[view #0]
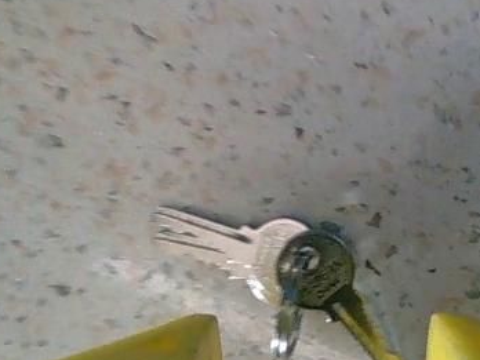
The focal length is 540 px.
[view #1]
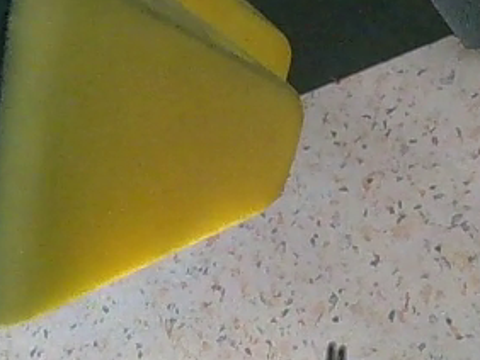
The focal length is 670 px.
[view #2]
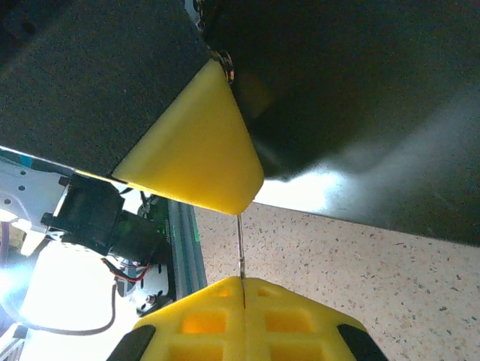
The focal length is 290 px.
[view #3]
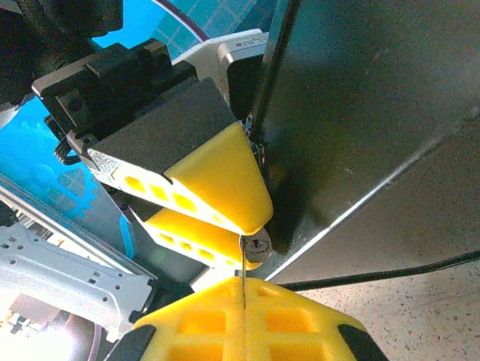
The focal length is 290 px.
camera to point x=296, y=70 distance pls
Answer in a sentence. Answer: Point x=296, y=70 sits about 93 mm away.
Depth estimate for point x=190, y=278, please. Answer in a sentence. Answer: It's 748 mm away.
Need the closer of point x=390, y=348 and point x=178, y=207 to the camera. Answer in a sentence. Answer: Point x=178, y=207 is nearer.
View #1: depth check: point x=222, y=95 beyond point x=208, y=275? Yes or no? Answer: no
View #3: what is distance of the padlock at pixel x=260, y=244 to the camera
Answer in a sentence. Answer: Its depth is about 131 mm.
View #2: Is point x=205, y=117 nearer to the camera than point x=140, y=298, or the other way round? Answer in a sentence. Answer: The nearer one is point x=205, y=117.
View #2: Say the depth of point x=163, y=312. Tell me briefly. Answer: About 69 mm.
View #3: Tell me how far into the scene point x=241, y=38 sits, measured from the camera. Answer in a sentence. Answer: I'd say 171 mm.
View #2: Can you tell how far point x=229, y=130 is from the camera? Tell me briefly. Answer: Looks like 73 mm.
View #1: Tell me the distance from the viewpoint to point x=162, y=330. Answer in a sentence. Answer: I'd estimate 244 mm.
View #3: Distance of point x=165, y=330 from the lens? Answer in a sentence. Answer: I'd say 62 mm.
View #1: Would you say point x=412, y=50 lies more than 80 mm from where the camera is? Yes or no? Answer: yes
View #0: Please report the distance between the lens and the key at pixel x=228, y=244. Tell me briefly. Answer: 123 mm.
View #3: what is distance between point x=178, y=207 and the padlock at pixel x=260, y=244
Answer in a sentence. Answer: It comes to 40 mm.
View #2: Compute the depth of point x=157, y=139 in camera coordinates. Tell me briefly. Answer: 62 mm from the camera.
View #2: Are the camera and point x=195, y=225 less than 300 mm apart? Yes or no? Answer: no
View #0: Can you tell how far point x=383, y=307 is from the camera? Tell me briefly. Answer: Roughly 112 mm from the viewpoint.
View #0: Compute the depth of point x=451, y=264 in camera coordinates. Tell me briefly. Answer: 105 mm or so.
